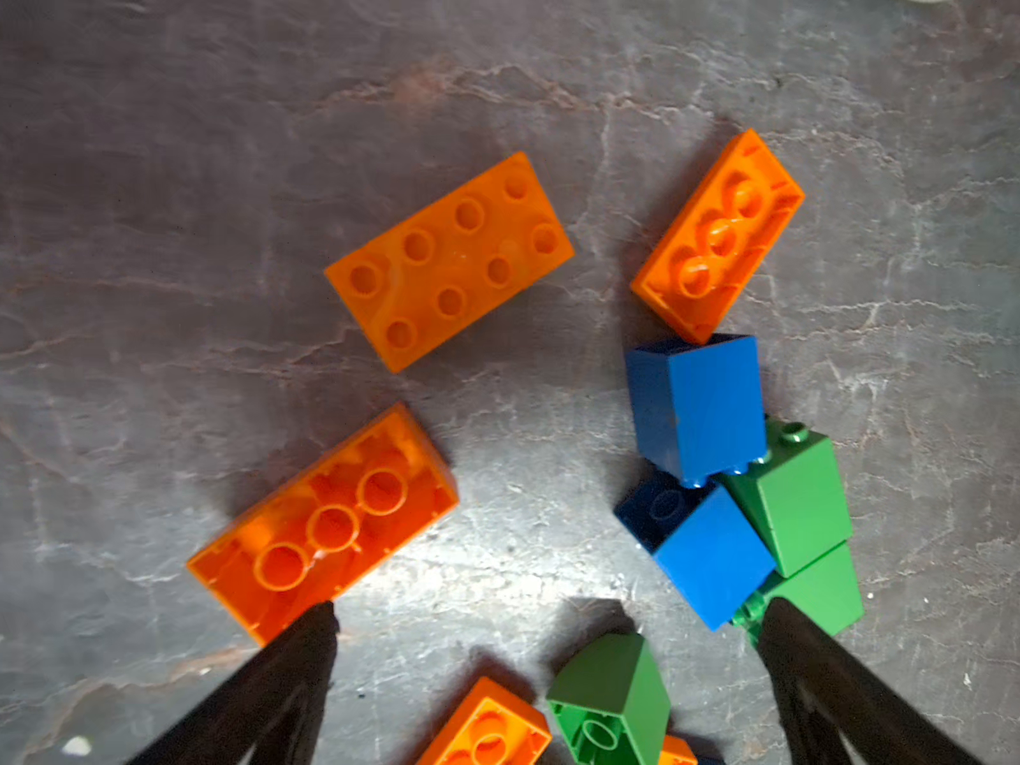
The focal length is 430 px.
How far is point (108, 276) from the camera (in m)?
0.119
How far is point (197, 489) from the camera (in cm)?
13.0
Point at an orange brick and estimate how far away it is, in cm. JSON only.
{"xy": [377, 489], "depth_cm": 12.5}
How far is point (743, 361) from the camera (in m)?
0.138
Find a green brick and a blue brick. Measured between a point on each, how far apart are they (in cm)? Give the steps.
Green brick: at (611, 705), depth ≈ 14.4 cm
Blue brick: at (695, 386), depth ≈ 13.4 cm
Offset in the image plane ≈ 10.3 cm
Depth offset = 14.4 − 13.4 = 1.0 cm
Distance = √(offset in the image plane² + depth offset²) = √(10.3² + 1.0²) = 10.3 cm
